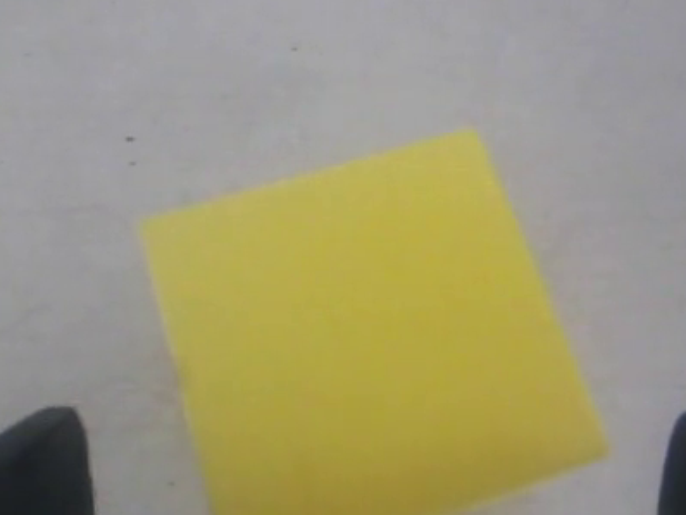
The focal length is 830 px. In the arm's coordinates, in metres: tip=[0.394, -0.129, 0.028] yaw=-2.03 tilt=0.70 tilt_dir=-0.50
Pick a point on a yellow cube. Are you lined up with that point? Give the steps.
Yellow cube: pixel (381, 381)
Spot straight below the gripper: (383, 483)
Gap right in the picture ≈ 0.000 m
Gap up in the picture ≈ 0.016 m
Picture right, in the arm's axes = (cos(yaw), sin(yaw)) = (cos(-2.03), sin(-2.03)) = (-0.443, -0.896)
Picture up, in the arm's axes = (-sin(yaw), cos(yaw)) = (0.896, -0.443)
Move = gap right × picture right + gap up × picture up = 0.000 × (-0.443, -0.896) + 0.016 × (0.896, -0.443) = (0.014, -0.007) m
Goal = tip + move = (0.394, -0.129) + (0.014, -0.007) = (0.408, -0.136) m
Distance to move = √(0.014² + (-0.007)²) = 0.016 m
Lined up (within 0.02 m)? 0.016 < 0.02, so yes
